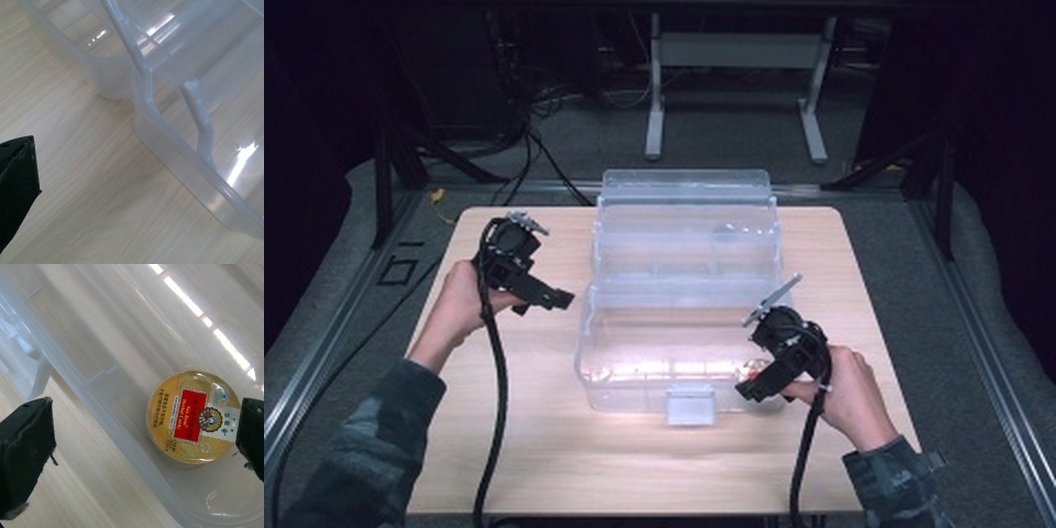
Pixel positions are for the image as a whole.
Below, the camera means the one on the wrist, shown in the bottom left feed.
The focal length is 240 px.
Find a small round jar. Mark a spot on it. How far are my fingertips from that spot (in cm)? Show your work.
Where the fingertips would meet: at (143, 409), depth ≈ 11.2 cm
Small round jar: at (194, 416), depth ≈ 17.5 cm
Ahead = object depth - fingertip depth = 17.5 - 11.2 = 6.3 cm
Right of the fingertips ≈ 4.2 cm
Down from the fingertips ≈ 0.8 cm
Distance = √(ahead² + right² + down²) = √(6.3² + 4.2² + 0.8²) = 7.6 cm
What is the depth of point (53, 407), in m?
0.209
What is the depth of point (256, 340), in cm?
20.5
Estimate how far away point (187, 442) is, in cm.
17.3
